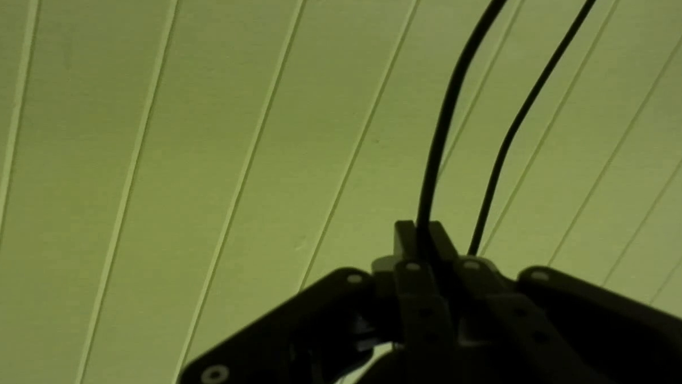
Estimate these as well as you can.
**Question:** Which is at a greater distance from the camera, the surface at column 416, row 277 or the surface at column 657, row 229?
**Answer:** The surface at column 657, row 229

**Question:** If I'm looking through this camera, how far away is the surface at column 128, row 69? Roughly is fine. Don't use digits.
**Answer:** Thirty-two centimetres

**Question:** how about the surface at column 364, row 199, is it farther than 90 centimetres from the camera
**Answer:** No

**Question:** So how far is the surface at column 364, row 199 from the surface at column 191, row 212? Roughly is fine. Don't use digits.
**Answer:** Fifteen centimetres

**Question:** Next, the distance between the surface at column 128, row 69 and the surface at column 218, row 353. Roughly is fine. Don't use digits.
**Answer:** Twenty-nine centimetres

